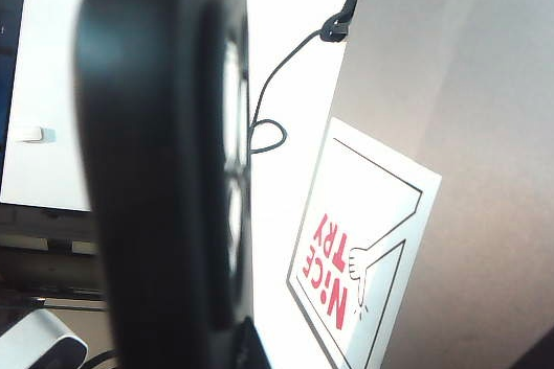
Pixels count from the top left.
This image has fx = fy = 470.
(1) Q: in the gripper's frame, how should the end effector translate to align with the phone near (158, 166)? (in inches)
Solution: left: 0.1 inches; up: 1.9 inches
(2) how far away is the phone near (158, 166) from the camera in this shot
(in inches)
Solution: approximately 2.3 inches
